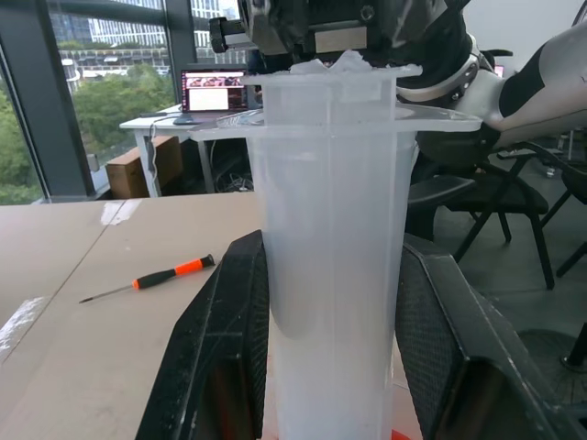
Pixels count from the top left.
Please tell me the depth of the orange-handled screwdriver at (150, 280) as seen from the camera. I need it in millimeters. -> About 389 millimeters from the camera.
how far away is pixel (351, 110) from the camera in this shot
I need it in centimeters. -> I'd estimate 7.3 centimeters.
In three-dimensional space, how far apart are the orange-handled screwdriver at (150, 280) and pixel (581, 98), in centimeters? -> About 41.1 centimeters, straight-line.
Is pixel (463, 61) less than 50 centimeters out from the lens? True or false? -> True
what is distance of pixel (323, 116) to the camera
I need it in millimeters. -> Around 74 millimeters.
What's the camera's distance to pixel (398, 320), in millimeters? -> The camera is 88 millimeters from pixel (398, 320).
